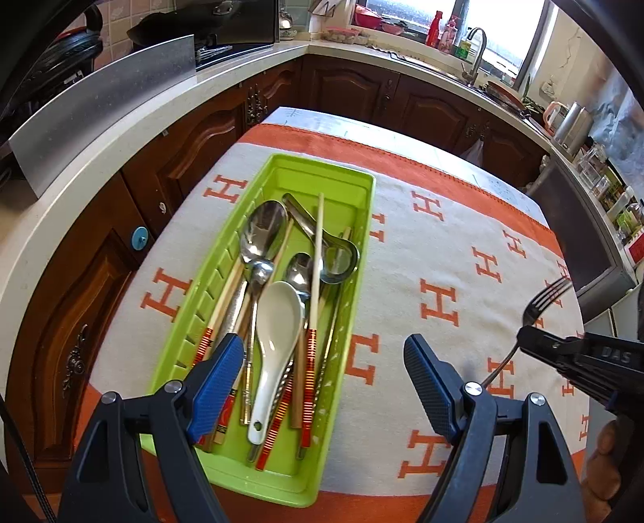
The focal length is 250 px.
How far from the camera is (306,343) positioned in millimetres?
180

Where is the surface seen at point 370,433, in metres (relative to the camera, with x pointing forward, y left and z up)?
(0.163, -0.039, -0.126)

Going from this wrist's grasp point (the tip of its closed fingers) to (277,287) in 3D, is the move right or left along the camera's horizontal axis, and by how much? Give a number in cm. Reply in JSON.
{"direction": "left", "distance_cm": 3.3}

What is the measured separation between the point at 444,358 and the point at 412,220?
0.169 metres

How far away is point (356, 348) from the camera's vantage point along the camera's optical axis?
19.9 cm

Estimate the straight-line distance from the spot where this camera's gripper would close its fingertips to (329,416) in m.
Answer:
0.050

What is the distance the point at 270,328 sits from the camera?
7.26 inches

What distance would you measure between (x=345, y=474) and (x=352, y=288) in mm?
149

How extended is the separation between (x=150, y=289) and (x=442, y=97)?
3.310 feet

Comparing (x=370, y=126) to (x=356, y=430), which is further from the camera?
(x=370, y=126)

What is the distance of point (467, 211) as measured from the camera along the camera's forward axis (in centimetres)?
32.3

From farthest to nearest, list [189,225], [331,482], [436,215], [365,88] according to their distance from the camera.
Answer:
[365,88]
[436,215]
[189,225]
[331,482]

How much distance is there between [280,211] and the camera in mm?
218

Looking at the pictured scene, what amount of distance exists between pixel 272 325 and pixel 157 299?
11.5cm

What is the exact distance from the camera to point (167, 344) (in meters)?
0.134

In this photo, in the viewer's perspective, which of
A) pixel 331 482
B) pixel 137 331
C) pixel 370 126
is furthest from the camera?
pixel 370 126

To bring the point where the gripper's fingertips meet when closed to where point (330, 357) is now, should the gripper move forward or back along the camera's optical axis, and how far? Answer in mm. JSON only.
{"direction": "forward", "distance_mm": 45}

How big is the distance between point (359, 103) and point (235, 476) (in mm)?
1036

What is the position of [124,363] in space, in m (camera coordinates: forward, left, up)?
(0.157, 0.173, -0.079)

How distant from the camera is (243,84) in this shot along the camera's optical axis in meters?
0.402

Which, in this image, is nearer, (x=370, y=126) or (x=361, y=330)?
(x=361, y=330)

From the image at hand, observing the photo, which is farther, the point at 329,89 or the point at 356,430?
the point at 329,89

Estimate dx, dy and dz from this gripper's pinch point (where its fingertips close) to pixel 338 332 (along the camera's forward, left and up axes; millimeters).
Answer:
(51, -14, -10)

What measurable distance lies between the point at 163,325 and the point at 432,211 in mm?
340

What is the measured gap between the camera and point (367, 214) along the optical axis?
22.2 centimetres

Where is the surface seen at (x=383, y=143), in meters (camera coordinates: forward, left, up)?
(0.392, -0.114, 0.233)

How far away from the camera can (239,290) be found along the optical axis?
0.200m
